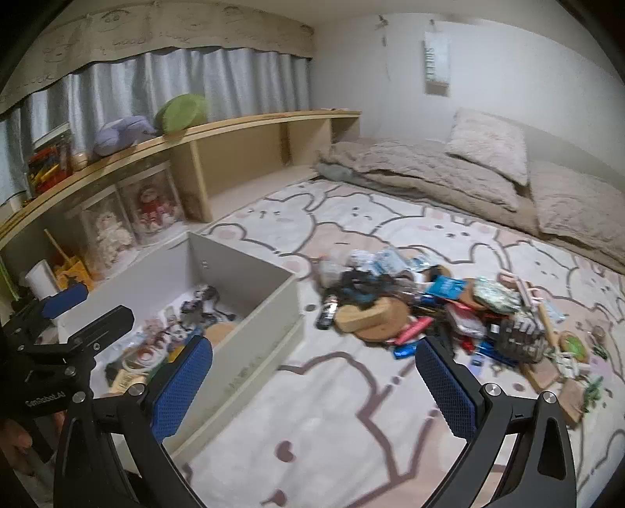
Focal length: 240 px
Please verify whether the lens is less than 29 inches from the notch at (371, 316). Yes.
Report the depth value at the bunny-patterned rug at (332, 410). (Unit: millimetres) Roughly 264 millimetres.
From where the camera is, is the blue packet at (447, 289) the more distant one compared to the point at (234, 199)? No.
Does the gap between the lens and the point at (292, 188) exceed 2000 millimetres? No.
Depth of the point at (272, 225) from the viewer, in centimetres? Roughly 66.4 centimetres.
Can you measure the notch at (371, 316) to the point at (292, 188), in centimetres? Roughly 64.6 centimetres.
